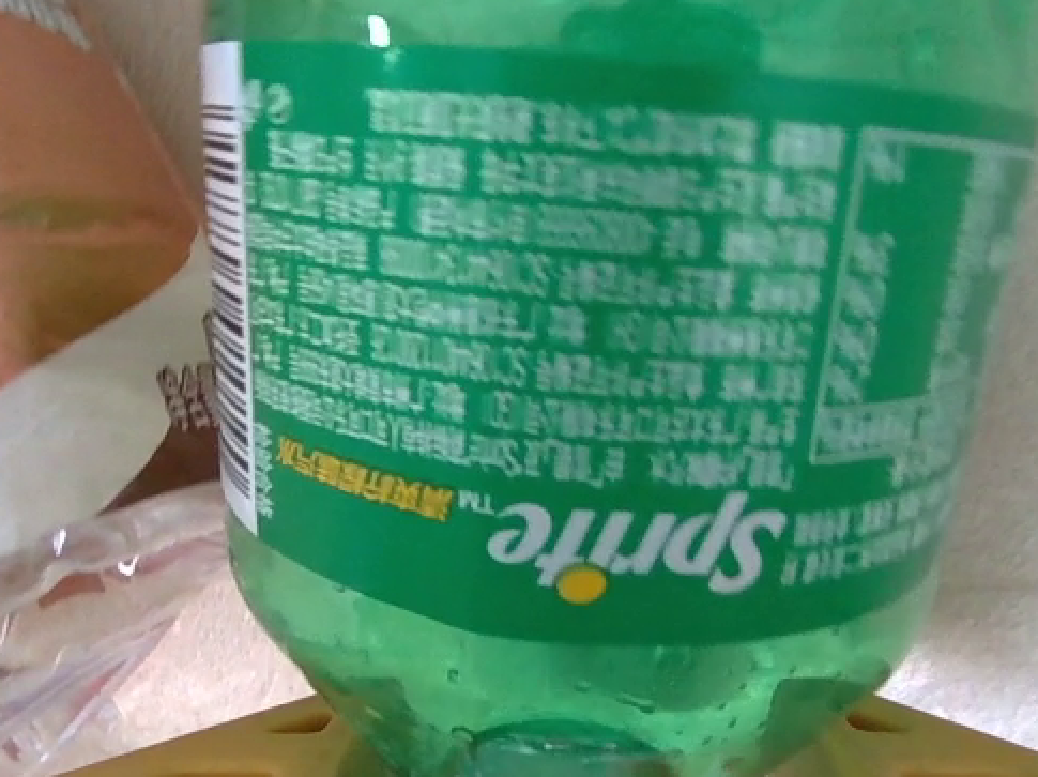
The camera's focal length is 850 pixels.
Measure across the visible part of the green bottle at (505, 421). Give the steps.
True size: about 5.2 cm
Edge pixels: (219, 421), (968, 421)
Apparent size = 968 - 219 = 749 px
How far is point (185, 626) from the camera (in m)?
0.14
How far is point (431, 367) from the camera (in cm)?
4.7
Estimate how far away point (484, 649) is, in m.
0.05
